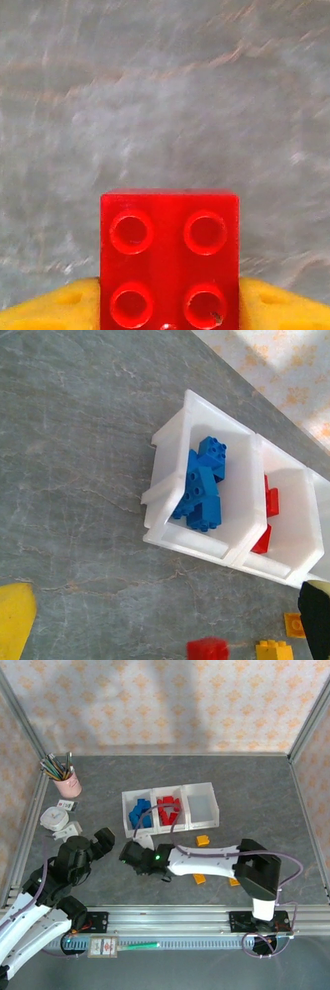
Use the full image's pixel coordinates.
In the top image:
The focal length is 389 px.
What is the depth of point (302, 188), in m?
0.161
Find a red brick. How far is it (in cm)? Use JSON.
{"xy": [169, 295], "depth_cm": 8.4}
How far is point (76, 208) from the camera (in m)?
0.168
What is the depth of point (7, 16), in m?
0.182
